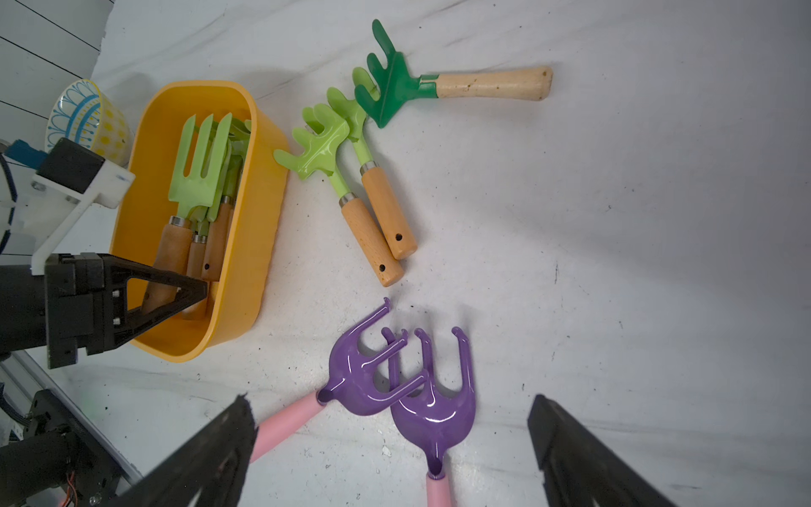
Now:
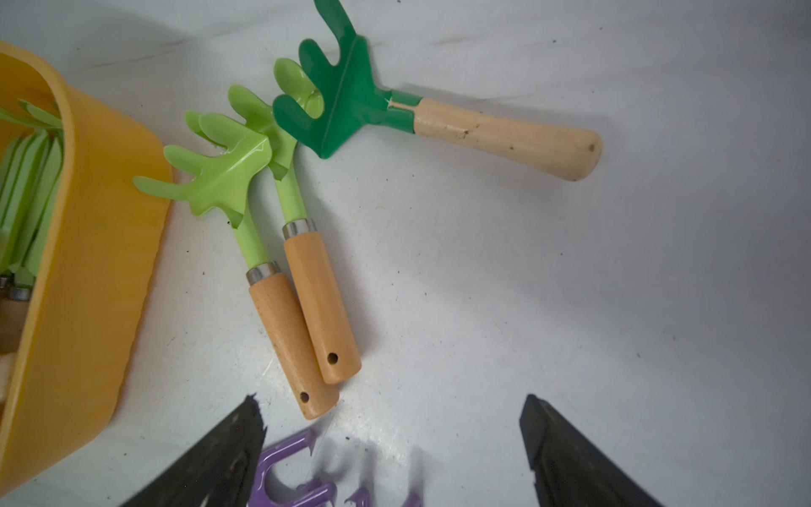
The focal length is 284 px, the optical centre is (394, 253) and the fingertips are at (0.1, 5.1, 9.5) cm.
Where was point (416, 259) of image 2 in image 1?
[447, 176]
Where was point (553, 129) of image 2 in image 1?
[521, 70]
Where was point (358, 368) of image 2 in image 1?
[415, 248]
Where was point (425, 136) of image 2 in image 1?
[444, 97]
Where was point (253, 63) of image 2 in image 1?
[333, 82]
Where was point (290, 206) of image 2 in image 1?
[363, 155]
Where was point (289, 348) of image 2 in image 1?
[369, 238]
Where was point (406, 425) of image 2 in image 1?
[452, 289]
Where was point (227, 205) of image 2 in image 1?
[323, 167]
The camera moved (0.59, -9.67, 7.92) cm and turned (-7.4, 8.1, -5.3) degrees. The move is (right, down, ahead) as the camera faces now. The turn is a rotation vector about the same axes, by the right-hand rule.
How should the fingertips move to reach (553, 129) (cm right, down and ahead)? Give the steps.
In image 1: (521, 70)
Lens distortion: small, but non-square pixels can throw off triangulation
Depth ~ 13.6 cm
Right of the camera ~ 7.6 cm
Down from the camera ~ -5.5 cm
From the fingertips = (right, down, depth) - fingertips = (7.6, -5.5, 13.6) - (0.1, 5.1, 9.5) = (7.5, -10.6, 4.1) cm
If I closed now, would that point be between the fingertips? no
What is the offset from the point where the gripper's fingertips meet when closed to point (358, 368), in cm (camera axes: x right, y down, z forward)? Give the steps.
In image 1: (415, 248)
Lens distortion: small
Corrected for the turn = (415, 248) rotated by (7.4, -8.1, 5.3) degrees = (377, 211)
Shift in y = 211 - 368 = -157 px
Pixels from centre = 211 - 253 = -42 px
Depth = (focal length * move down - pixels from centre * move ahead) / shift = (284 * (-9.67) - (-42) * 7.92) / (-157) = (-2746.28 - (-332.64)) / (-157) = -2413.64 / (-157) = 15.4 cm
Right of the camera ~ -2.0 cm
Down from the camera ~ 5.8 cm
From the fingertips = (right, down, depth) - fingertips = (-2.0, 5.8, 15.4) - (0.1, 5.1, 9.5) = (-2.1, 0.7, 5.9) cm
If I closed now, would that point be between the fingertips? no
